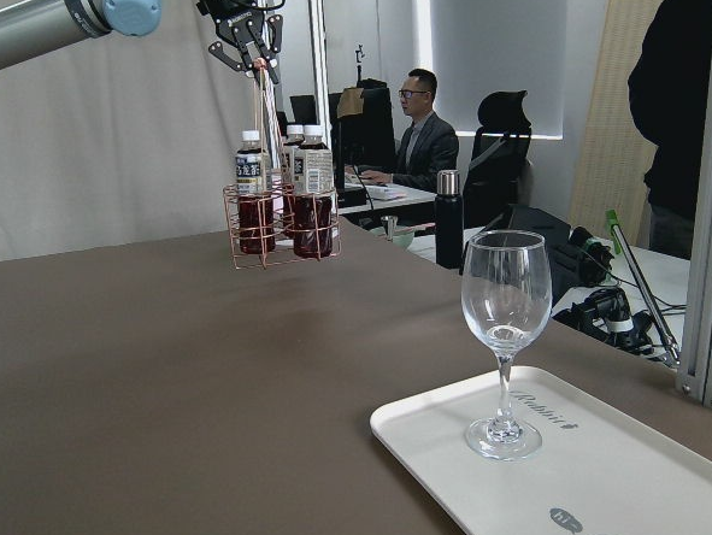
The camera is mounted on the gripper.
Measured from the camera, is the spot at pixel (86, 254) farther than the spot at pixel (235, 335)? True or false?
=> True.
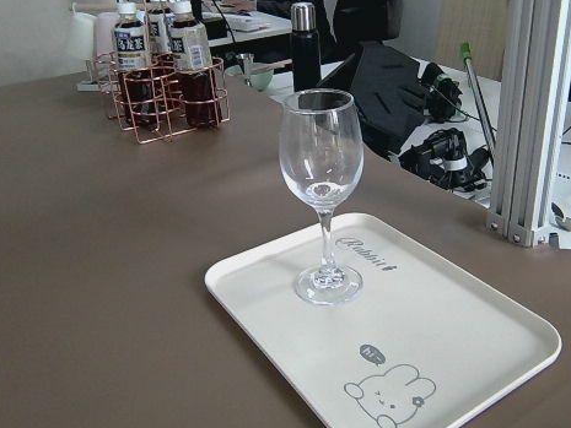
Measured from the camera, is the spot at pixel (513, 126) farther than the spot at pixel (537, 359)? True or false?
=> True.
